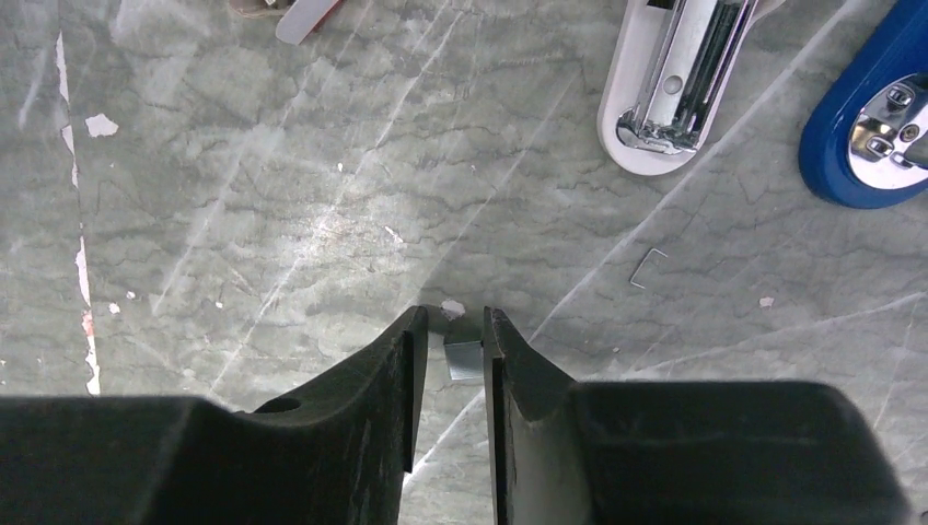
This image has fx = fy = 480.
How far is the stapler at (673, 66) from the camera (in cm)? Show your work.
Actual size ≈ 2.7 cm
Opposite edges: (620, 36), (721, 94)
Apparent size = sqrt((721 - 620)^2 + (94 - 36)^2) = 116 px
Depth = focal length * actual size / apparent size = 480 * 2.7 / 116 = 11.2 cm
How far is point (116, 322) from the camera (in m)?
0.158
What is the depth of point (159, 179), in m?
0.137
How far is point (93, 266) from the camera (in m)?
0.149
